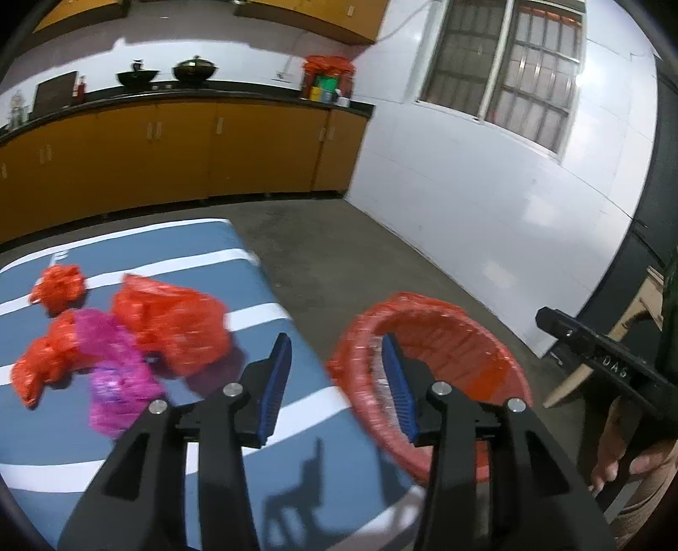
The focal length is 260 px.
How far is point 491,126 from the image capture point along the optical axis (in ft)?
3.702

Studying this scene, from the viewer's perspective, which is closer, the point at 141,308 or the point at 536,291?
the point at 141,308

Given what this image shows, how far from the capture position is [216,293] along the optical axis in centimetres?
29.8

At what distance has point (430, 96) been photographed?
1.489 metres

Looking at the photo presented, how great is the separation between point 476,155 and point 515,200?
342 millimetres

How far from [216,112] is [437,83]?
153.5 centimetres

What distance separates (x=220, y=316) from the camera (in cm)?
20.3

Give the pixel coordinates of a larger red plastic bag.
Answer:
[170,326]

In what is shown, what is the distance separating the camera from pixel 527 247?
1086 mm

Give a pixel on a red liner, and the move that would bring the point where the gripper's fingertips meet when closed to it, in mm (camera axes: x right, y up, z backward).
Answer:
[449,343], offset (188, -78, -270)

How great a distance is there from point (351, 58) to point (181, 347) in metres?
2.539

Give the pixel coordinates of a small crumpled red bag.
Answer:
[59, 288]

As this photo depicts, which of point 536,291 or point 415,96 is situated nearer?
point 536,291

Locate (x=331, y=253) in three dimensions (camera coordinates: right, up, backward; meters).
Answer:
(-0.037, 0.128, -1.411)

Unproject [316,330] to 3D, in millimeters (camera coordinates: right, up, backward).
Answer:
(-82, -197, -954)

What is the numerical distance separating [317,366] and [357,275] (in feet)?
3.460

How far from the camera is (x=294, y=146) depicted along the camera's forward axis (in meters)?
1.595

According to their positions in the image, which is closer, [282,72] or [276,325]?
[276,325]

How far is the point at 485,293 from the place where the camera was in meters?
1.348

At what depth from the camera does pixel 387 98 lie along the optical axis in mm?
1580
